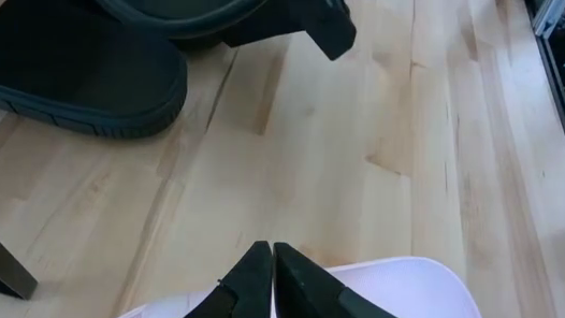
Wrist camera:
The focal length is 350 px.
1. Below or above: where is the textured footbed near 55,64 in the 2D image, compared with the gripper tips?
above
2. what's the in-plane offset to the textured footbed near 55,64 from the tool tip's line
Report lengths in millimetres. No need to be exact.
151 mm left, 59 mm up
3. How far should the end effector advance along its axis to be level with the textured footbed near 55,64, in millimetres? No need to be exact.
approx. 182 mm
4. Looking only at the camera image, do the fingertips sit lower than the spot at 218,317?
no
